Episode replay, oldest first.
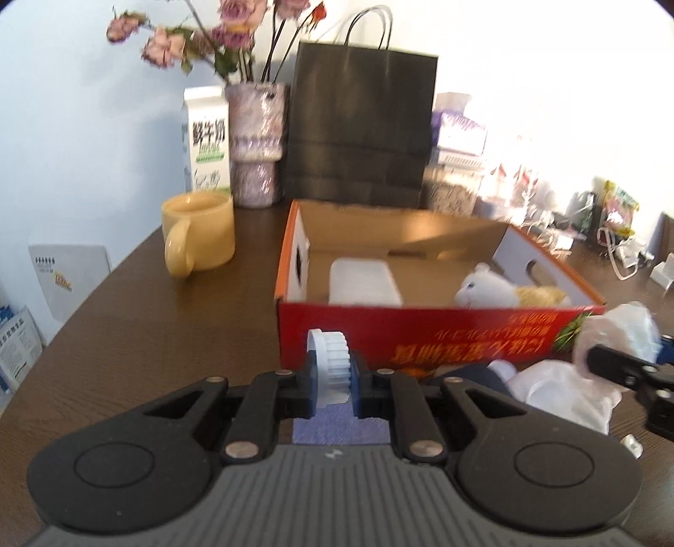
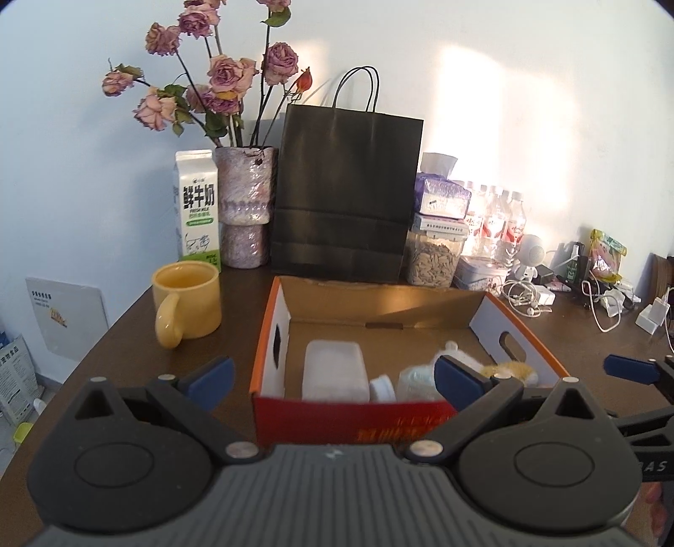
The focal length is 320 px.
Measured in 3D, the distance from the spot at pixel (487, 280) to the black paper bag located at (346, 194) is thirty-four centimetres.
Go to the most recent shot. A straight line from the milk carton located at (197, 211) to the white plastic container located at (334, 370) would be thirty-eight centimetres long.
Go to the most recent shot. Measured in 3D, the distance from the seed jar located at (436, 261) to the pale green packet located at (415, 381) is thirty-seven centimetres.
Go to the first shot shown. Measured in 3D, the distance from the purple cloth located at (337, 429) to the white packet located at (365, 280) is fifteen centimetres.
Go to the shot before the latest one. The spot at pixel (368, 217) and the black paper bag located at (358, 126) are twenty-two centimetres apart.
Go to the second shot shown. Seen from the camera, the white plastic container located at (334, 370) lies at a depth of thirty-one centimetres.
